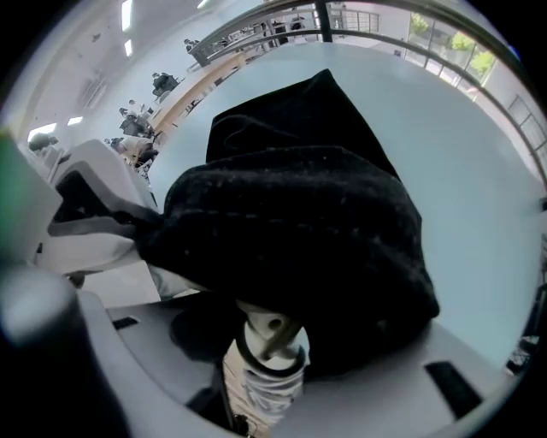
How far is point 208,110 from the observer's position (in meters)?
0.286

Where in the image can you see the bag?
(299, 213)

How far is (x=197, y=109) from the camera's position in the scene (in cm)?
30.7
